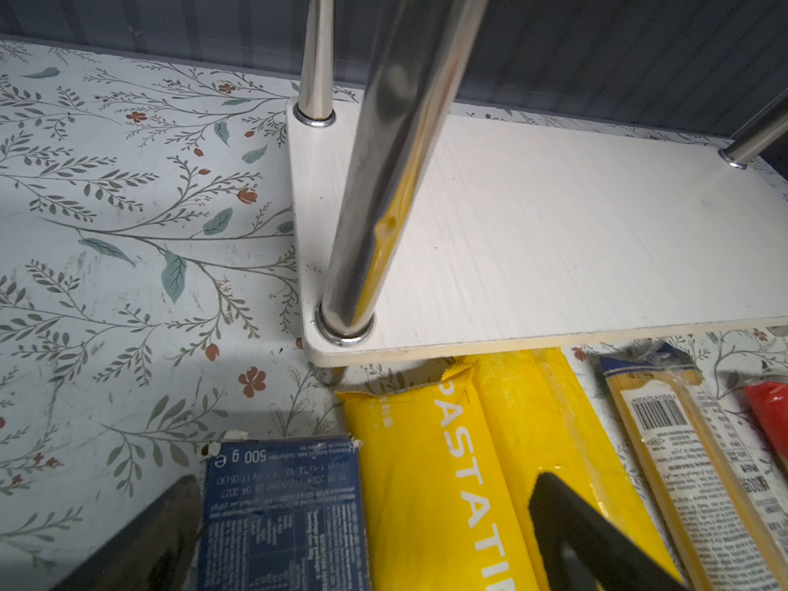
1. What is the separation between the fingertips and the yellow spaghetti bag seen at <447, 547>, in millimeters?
96 millimetres
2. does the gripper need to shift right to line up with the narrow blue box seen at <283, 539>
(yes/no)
No
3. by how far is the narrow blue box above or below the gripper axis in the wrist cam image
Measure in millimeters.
61 millimetres down
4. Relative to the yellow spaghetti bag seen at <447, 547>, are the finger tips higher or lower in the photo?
Higher
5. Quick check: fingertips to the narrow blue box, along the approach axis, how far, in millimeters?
22 millimetres
